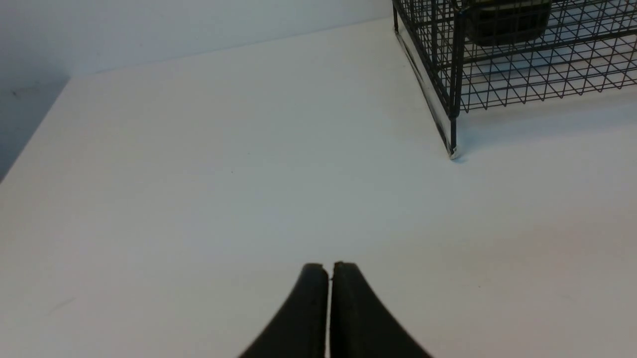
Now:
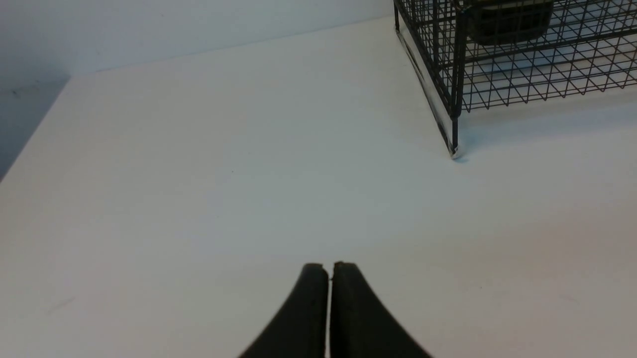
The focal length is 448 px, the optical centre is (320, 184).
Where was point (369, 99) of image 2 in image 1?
[367, 99]
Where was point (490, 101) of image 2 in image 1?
[489, 102]
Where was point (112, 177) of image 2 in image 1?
[111, 177]
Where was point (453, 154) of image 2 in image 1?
[451, 154]
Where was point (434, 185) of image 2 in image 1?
[433, 185]
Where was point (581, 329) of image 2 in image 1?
[579, 328]
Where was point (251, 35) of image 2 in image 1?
[250, 36]
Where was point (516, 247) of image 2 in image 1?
[514, 247]
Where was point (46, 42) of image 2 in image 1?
[45, 43]
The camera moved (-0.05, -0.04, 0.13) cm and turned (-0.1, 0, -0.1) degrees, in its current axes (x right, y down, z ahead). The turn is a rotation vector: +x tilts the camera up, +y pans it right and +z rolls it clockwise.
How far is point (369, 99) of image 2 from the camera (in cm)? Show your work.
In image 1: (367, 99)
Lens distortion: small
Corrected for the turn = (367, 99) rotated by (0.1, 0, 0.1) degrees = (367, 98)
Disparity in x = 367 - 369 = -2 px, too small to triangulate
Estimated depth ≈ 45.7 cm
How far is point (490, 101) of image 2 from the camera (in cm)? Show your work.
In image 1: (489, 102)
Lens distortion: small
Corrected for the turn = (489, 102) rotated by (0.1, 0, 0.1) degrees = (489, 101)
Disparity in x = 489 - 490 = -1 px, too small to triangulate
Estimated depth ≈ 40.3 cm
